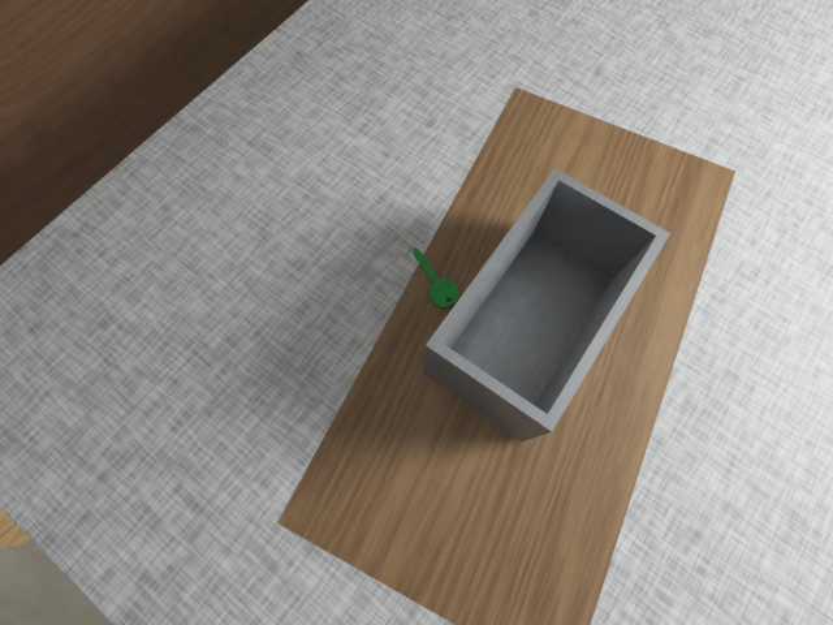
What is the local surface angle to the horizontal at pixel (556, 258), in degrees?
0 degrees

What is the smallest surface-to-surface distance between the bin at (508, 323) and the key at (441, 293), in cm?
1 cm

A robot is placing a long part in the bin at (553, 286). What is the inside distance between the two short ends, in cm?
14 cm

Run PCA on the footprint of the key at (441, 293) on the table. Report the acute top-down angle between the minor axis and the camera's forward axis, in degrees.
60 degrees

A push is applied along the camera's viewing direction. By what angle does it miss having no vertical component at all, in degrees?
71 degrees

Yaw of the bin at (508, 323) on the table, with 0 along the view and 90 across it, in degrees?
34 degrees

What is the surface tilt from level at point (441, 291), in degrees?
1 degree

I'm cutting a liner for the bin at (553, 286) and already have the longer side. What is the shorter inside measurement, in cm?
7 cm

